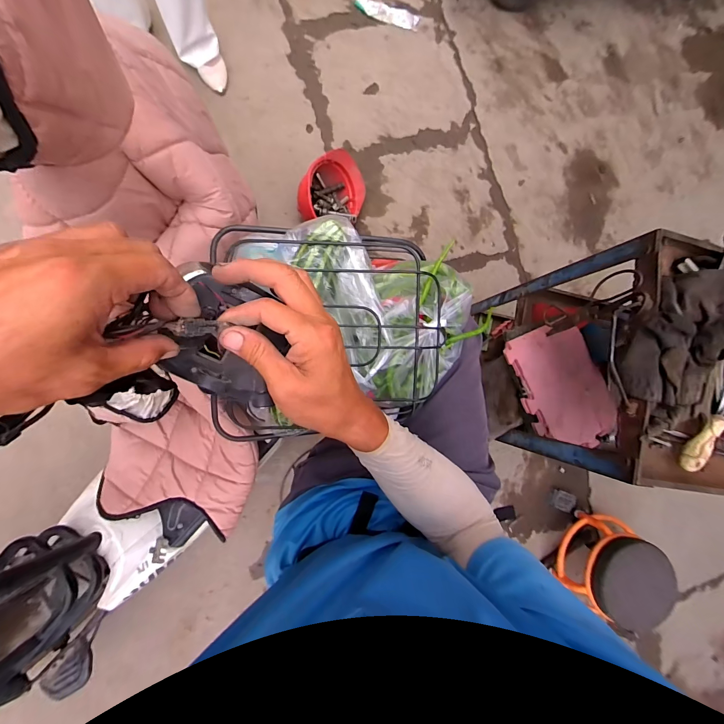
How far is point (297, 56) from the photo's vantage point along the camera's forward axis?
3.881ft

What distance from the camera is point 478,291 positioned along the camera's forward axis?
1274 millimetres

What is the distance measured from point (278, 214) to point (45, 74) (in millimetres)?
990

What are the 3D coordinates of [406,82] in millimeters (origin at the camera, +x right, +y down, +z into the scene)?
(173, -1076, 1271)

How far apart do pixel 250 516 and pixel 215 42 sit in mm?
1556

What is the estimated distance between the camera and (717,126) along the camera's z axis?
1.357m

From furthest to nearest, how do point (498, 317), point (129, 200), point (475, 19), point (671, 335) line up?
point (475, 19)
point (498, 317)
point (671, 335)
point (129, 200)

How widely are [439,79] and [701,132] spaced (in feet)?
3.793

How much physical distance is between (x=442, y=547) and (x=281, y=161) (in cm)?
126.3

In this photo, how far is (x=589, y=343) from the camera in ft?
2.537

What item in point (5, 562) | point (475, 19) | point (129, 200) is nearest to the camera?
point (129, 200)

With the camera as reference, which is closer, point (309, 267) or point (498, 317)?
point (309, 267)

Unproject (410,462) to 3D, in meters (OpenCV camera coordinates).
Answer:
(0.047, 0.098, 0.324)

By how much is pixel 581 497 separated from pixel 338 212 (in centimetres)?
137.0

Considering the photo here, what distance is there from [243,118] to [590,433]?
1.415 m

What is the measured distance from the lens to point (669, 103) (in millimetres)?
1355

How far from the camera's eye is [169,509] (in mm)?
754

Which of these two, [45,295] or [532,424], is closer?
[45,295]

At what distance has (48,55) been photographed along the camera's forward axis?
0.222 meters

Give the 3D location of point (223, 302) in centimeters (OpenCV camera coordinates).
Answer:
(-11.8, -5.1, 28.2)

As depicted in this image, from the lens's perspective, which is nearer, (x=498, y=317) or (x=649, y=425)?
(x=649, y=425)

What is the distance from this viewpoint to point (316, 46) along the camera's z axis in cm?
120.1

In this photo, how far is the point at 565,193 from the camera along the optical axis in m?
1.313
